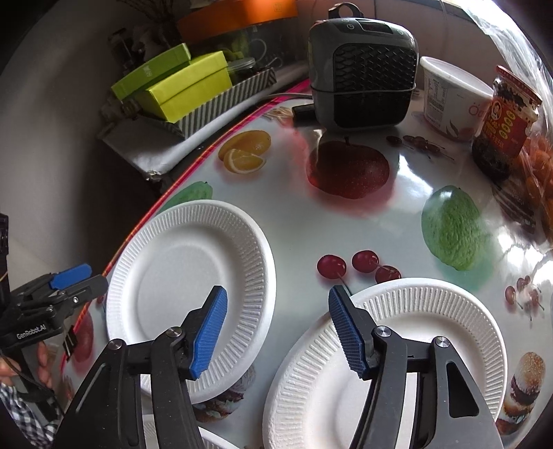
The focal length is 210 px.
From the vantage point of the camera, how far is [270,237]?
0.557 ft

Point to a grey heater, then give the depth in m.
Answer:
(363, 76), 0.142 m

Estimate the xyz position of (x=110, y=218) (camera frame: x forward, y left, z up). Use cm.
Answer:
(80.3, 80.3, 7.8)

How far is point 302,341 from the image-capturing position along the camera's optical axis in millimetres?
109

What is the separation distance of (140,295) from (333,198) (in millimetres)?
200

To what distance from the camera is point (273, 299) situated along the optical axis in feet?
0.416

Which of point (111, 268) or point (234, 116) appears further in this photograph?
point (234, 116)

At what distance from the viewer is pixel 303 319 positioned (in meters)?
0.133

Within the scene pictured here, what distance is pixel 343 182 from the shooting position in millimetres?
182

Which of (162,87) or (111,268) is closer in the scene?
(111,268)

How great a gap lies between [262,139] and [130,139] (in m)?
0.417

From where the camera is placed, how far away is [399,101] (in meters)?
0.163

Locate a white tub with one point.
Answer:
(453, 100)

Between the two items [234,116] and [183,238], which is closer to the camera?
[183,238]

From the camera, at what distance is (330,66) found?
13.7cm

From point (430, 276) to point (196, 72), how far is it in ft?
1.370

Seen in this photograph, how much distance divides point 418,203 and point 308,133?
14.6cm

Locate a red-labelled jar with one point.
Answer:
[508, 121]

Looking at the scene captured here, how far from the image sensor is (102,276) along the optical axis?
140 millimetres

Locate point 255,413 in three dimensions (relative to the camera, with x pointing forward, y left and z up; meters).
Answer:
(0.105, 0.014, -0.120)
